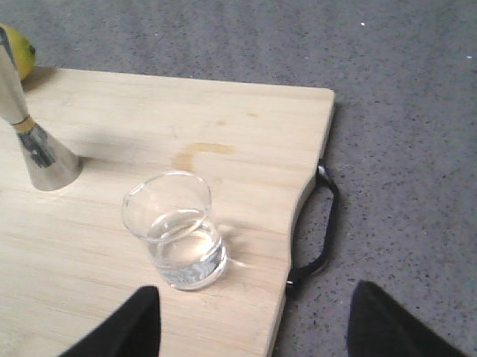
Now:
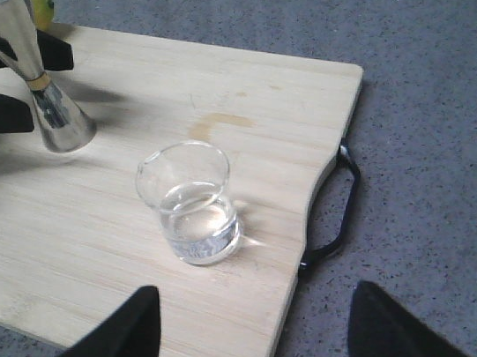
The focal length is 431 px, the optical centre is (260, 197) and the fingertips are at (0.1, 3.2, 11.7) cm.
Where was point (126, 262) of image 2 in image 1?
[117, 292]
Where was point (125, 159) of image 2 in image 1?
[112, 193]
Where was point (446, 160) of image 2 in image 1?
[420, 174]
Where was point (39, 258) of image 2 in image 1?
[32, 294]
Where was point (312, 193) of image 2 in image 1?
[294, 213]
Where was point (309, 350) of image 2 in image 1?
out of view
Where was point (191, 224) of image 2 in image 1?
[178, 250]
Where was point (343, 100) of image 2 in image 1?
[318, 123]
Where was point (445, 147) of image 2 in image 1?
[418, 161]
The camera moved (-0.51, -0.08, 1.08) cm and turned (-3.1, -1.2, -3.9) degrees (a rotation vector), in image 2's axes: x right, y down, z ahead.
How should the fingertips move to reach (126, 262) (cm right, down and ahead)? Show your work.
Same point in image 1: (117, 292)
Lens distortion: small
Without the rotation = (117, 292) rotated by (3.1, 1.2, 3.9) degrees = (123, 258)
Shift in y = 258 - 262 = -4 px, too small to triangulate
Estimated depth: about 26.4 cm
Right of the camera = (x - centre x) * depth / focal length = (126 - 260) * 26.4 / 431 = -8.2 cm
Down from the camera = (y - centre y) * depth / focal length = (262 - 197) * 26.4 / 431 = 4.0 cm
From the fingertips = (right, down, depth) - fingertips = (-8.2, 4.0, 26.4) - (0.1, 3.2, 11.7) = (-8.3, 0.8, 14.7) cm
Would the fingertips close on that exact spot? no
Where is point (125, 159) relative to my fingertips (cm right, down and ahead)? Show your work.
Same point in image 1: (112, 193)
Lens distortion: small
Without the rotation = (112, 193) rotated by (3.1, 1.2, 3.9) degrees = (123, 160)
Shift in x = 123 - 125 = -2 px, too small to triangulate
Estimated depth: about 32.0 cm
Right of the camera = (x - centre x) * depth / focal length = (125 - 260) * 32.0 / 431 = -10.0 cm
Down from the camera = (y - centre y) * depth / focal length = (159 - 197) * 32.0 / 431 = -2.8 cm
From the fingertips = (right, down, depth) - fingertips = (-10.0, -2.8, 32.0) - (0.1, 3.2, 11.7) = (-10.1, -6.0, 20.3) cm
Would the fingertips close on that exact spot? no
